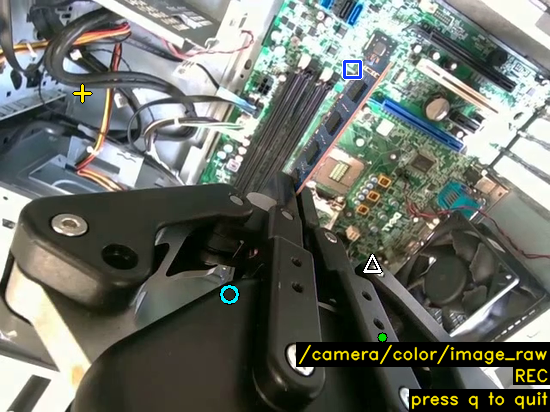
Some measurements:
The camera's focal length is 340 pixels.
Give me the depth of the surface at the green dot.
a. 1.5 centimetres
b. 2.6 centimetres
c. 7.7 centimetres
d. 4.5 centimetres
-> c
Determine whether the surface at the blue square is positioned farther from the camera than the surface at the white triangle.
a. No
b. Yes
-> b
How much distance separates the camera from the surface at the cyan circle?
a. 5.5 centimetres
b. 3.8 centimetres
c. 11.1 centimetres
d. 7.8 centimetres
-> d
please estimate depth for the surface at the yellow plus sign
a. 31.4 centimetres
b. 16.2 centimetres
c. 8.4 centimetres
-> a
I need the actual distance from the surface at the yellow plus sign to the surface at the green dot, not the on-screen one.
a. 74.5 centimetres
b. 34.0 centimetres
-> b
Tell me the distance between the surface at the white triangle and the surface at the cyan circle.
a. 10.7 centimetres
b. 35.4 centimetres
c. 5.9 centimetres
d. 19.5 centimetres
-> c
